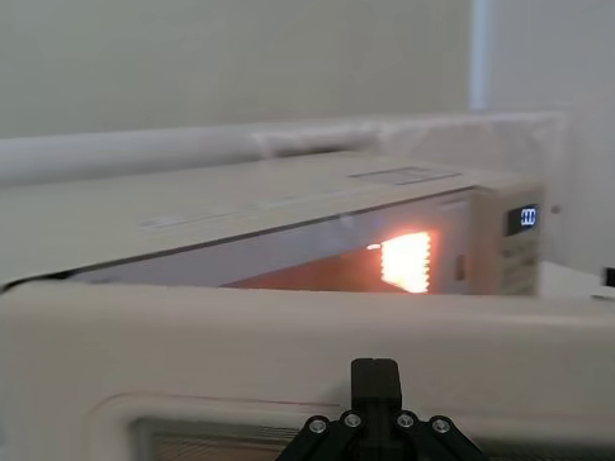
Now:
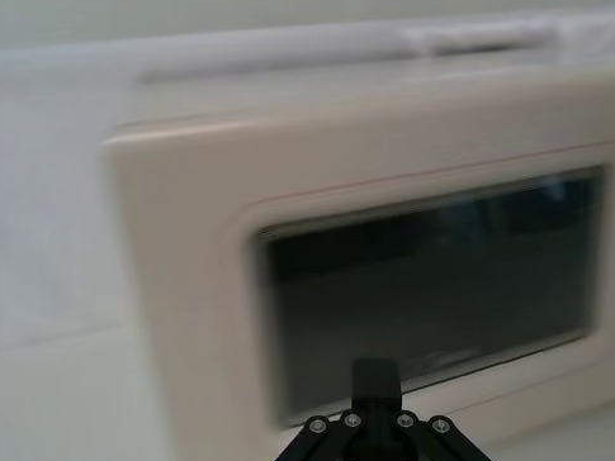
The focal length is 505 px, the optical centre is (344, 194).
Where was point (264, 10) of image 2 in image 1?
[103, 108]
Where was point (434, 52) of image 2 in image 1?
[275, 154]
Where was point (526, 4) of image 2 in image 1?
[346, 106]
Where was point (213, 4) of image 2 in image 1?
[47, 101]
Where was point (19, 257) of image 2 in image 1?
out of view
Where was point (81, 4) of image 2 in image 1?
out of view
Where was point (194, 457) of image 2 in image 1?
out of view
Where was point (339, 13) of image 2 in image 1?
[180, 111]
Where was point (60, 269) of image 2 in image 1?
out of view
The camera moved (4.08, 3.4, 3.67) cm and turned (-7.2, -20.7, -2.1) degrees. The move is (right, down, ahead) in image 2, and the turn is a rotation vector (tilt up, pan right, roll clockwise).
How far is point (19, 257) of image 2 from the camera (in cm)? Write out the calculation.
Same point in image 1: out of view, so can't triangulate
Estimated depth ~ 48.5 cm
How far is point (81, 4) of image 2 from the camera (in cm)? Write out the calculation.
Same point in image 1: out of view, so can't triangulate
Estimated depth ~ 53.7 cm
